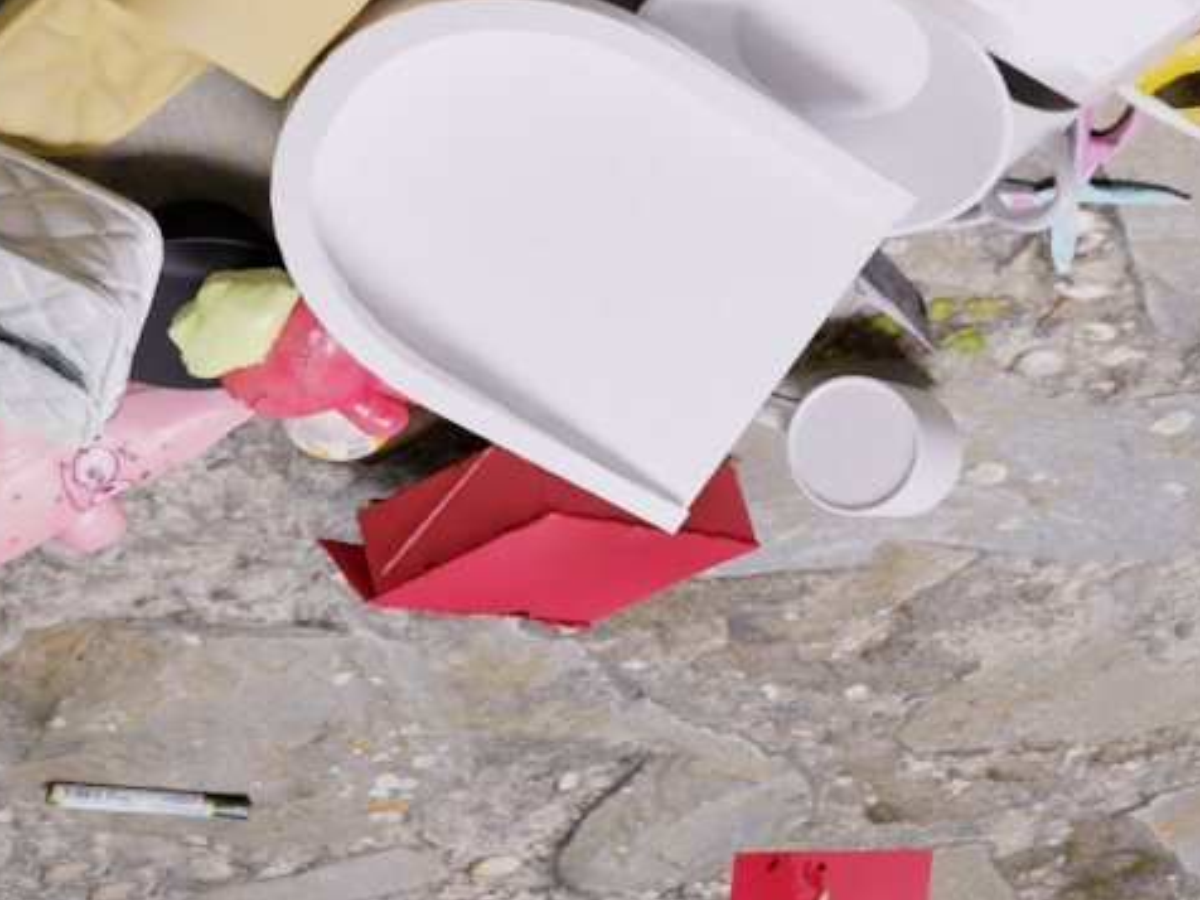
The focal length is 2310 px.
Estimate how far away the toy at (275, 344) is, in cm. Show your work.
Opposite edges: (221, 271), (383, 441)
Real span ~ 11.2 cm
Span in pixels = sqrt((383 - 221)**2 + (441 - 271)**2) = 235 px
Depth = focal length * real span / span in pixels = 2310 * 11.2 / 235 = 110.1 cm
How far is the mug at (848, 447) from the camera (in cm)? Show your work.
Opposite edges: (758, 417), (953, 417)
Real span ~ 10.7 cm
Span in pixels = 953 - 758 = 195 px
Depth = focal length * real span / span in pixels = 2310 * 10.7 / 195 = 126.8 cm
